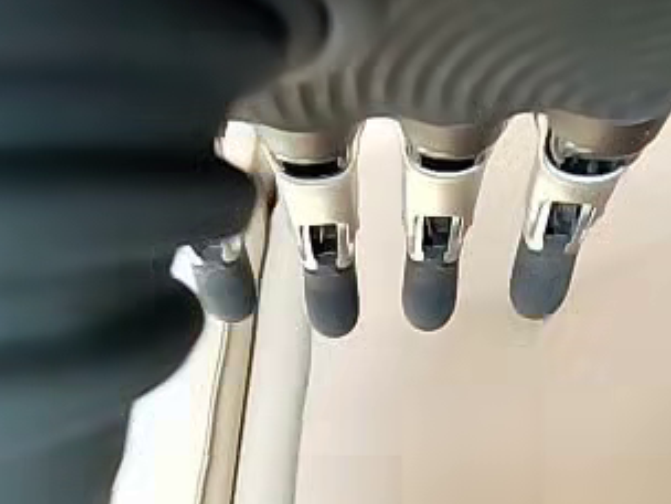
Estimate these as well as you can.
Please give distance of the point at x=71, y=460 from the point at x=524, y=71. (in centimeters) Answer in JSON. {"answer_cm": 5.7}
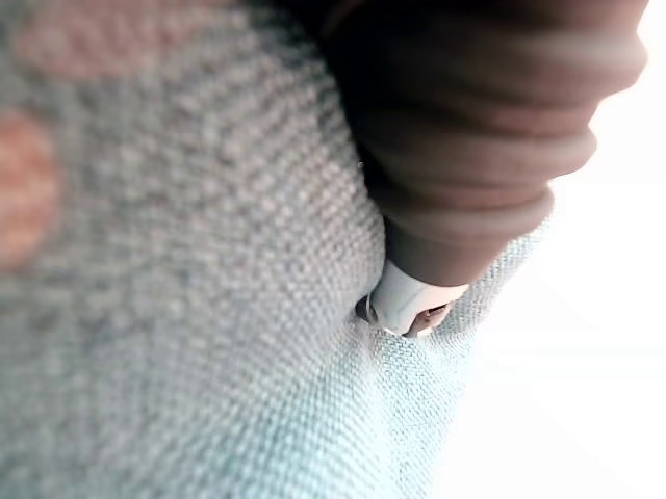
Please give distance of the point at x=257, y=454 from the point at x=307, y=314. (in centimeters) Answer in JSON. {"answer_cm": 3.3}
